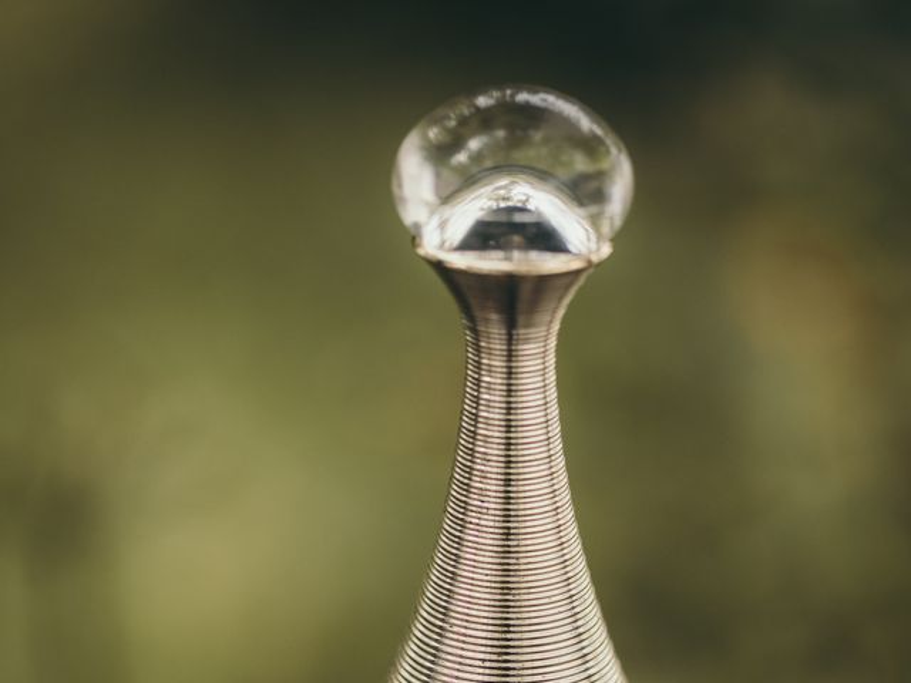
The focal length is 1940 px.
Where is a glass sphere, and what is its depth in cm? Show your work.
Pixel: (513, 179)
Edge pixels: (393, 177), (632, 179)
Apparent size = √((632 - 393)² + (179 - 177)²) = 239 px
True size ≈ 2.5 cm
Distance from the camera = focal length × true size / apparent size = 1940 × 2.5 / 239 = 20.3 cm
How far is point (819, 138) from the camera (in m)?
0.256
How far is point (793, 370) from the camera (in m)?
0.262
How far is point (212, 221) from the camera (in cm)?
25.3
